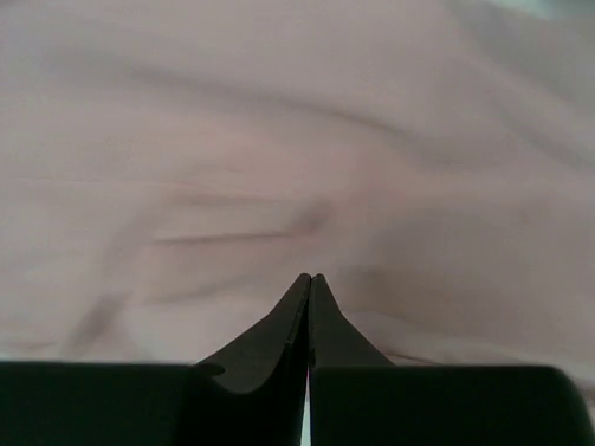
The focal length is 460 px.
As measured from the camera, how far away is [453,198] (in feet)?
0.791

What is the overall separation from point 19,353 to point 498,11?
35.1 cm

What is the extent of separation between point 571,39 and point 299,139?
0.463 feet

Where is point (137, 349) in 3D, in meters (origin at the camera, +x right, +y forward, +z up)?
(-0.096, 0.285, -0.077)

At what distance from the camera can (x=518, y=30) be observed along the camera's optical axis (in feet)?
0.713

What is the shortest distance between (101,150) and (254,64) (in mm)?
103

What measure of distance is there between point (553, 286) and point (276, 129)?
0.172 m

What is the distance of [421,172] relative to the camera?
0.241m

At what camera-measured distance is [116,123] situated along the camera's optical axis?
0.270 m

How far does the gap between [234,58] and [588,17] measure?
0.174 m

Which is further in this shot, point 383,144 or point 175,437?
point 383,144

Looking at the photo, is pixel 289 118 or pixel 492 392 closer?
pixel 492 392

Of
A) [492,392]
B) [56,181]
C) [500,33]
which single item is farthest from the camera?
[56,181]

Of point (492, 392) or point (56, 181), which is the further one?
point (56, 181)

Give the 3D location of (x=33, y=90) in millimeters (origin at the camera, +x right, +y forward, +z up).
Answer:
(-151, 277, 76)

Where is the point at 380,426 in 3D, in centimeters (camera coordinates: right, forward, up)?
(0.6, 3.0, -1.4)

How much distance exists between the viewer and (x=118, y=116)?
26.9cm

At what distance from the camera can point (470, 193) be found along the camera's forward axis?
0.783ft

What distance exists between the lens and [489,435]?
0.029m

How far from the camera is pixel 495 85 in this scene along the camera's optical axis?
22.5cm

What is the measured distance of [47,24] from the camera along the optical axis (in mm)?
265

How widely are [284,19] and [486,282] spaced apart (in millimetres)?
176

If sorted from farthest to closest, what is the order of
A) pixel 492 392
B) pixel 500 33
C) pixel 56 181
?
1. pixel 56 181
2. pixel 500 33
3. pixel 492 392
